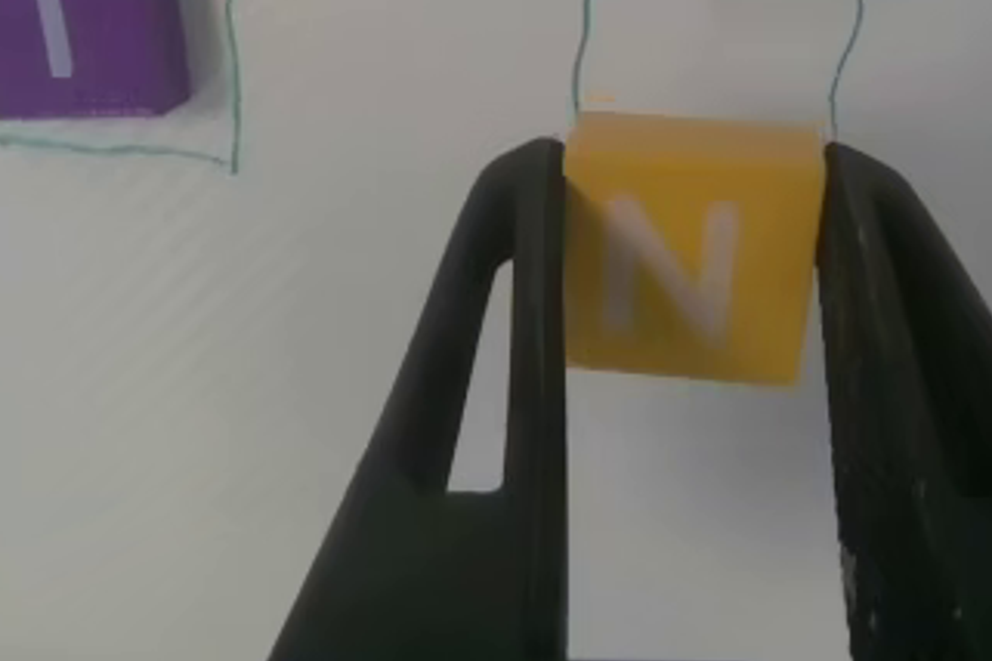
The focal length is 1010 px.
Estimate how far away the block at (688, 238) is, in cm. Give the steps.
True size ≈ 3.3 cm
Opposite edges: (676, 376), (699, 120)
Apparent size = √((699 - 676)² + (376 - 120)²) = 257 px
Distance = focal length × true size / apparent size = 1010 × 3.3 / 257 = 13.0 cm
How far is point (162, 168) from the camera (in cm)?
18.4
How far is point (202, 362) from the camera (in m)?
0.196
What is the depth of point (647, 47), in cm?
18.0
